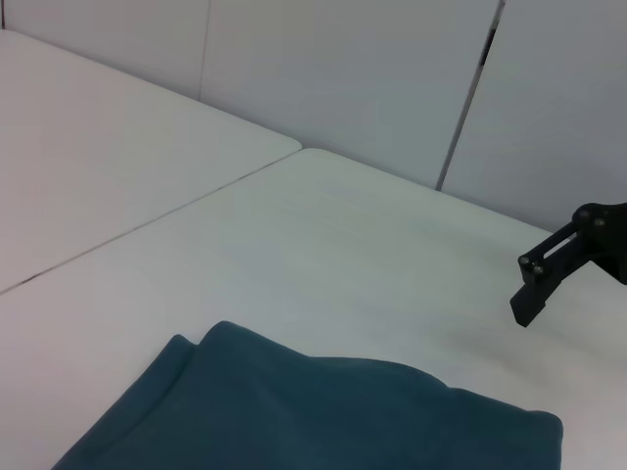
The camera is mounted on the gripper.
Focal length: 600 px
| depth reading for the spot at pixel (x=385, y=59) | 76 cm |
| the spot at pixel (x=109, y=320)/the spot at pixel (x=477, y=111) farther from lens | the spot at pixel (x=477, y=111) |
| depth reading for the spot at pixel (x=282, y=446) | 36 cm |
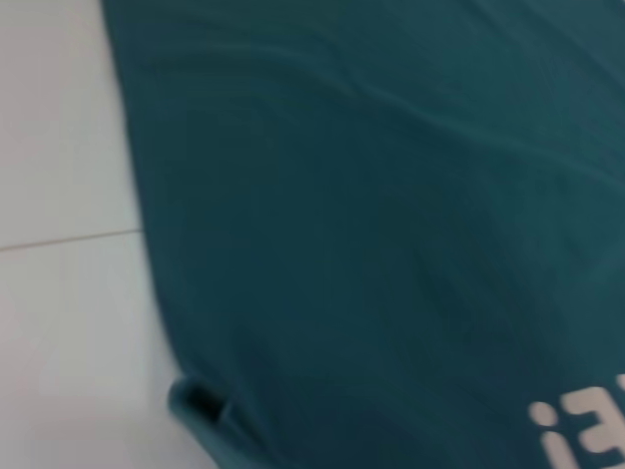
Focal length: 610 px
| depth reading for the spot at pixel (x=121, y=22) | 47 cm |
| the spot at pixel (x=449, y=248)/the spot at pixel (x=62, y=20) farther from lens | the spot at pixel (x=62, y=20) |
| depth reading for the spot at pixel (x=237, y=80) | 45 cm |
